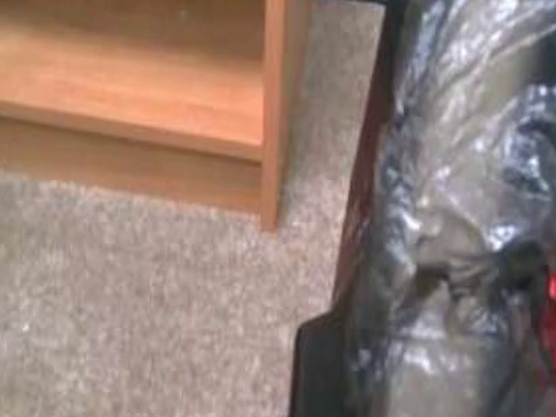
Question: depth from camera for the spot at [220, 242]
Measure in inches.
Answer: Approximately 21.9 in

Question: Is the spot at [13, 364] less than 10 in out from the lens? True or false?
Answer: False

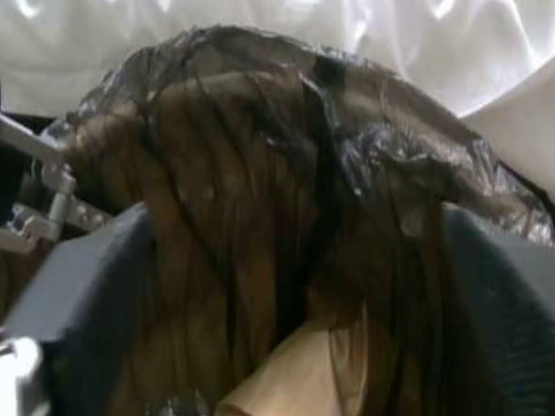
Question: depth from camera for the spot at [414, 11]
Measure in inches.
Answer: Approximately 14.4 in

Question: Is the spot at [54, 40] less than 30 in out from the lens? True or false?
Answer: True

